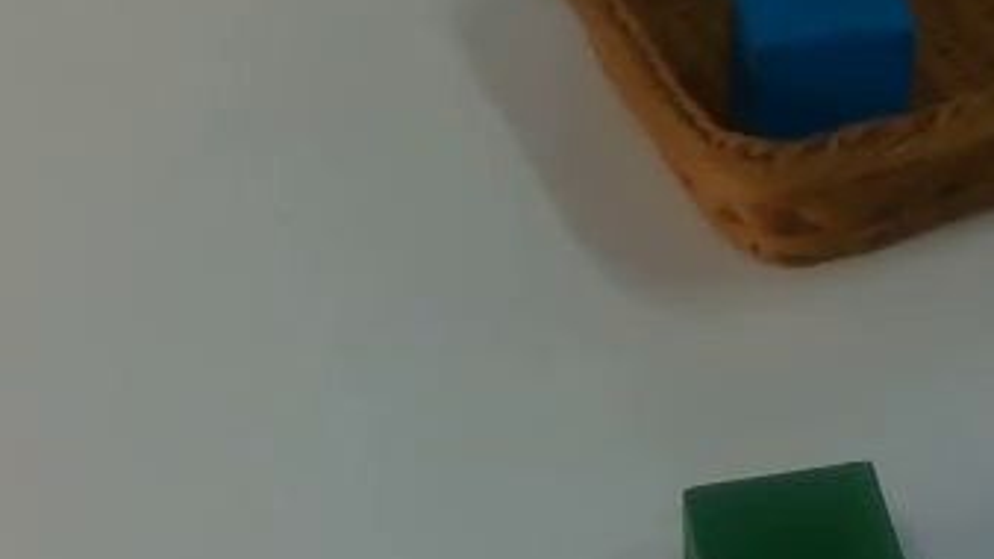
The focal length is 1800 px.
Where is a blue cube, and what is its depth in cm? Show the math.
Pixel: (821, 16)
Edge pixels: (736, 42), (916, 42)
Size in pixels = 916 − 736 = 180 px
Actual size ≈ 5.5 cm
Depth = focal length × actual size / size in pixels = 1800 × 5.5 / 180 = 55.0 cm
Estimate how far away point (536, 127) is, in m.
0.63
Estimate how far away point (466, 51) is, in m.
0.66
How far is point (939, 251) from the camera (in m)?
0.58
